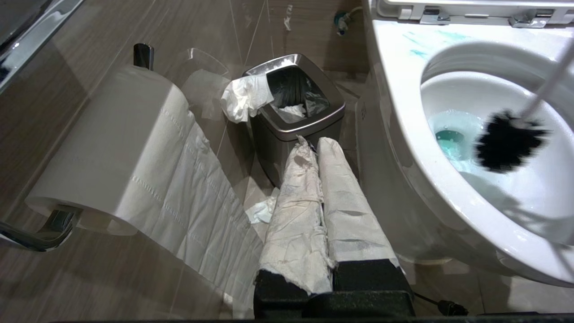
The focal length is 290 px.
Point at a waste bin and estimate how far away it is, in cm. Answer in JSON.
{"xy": [303, 90], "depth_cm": 72.8}
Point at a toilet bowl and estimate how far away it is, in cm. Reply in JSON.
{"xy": [455, 73], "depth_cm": 57.2}
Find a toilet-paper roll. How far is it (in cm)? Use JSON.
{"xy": [134, 171], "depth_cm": 17.7}
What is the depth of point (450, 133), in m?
0.644
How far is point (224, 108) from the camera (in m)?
0.585
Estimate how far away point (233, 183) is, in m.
0.718
